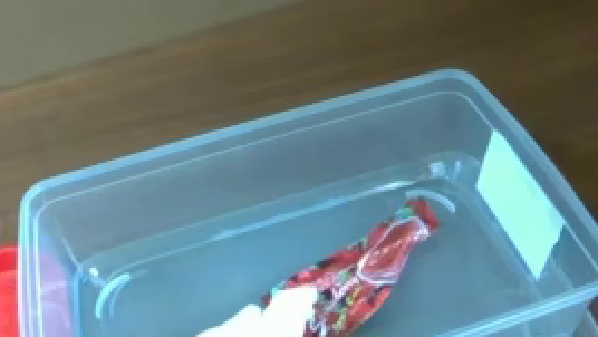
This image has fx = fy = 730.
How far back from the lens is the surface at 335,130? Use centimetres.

The camera is 50.5 cm from the surface at 335,130.

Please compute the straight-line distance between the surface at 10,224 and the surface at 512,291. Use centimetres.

~38.0 cm

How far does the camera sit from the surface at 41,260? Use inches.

Its depth is about 17.1 in.

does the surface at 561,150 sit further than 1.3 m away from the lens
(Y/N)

N

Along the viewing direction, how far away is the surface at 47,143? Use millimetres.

It's 627 mm away.

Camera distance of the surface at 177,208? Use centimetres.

The camera is 51.2 cm from the surface at 177,208.

